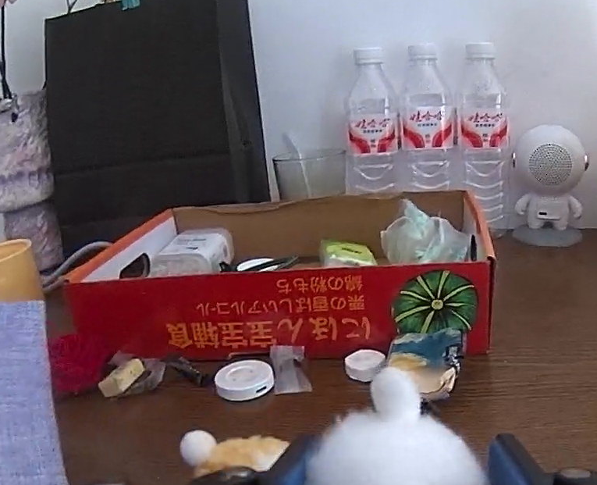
Question: Estimate how far from the lens the point at [525, 480] is. Answer in mm.
Answer: 93

Question: Which of the point at [169, 44] and the point at [428, 232] is at the greater distance from the camera?
Answer: point at [169, 44]

Question: If you measured from the camera, would the point at [211, 354] or the point at [189, 31] be closer?
Answer: point at [211, 354]

Question: Which one is less deep in the scene, the point at [502, 244] or the point at [278, 309]?
Answer: point at [278, 309]

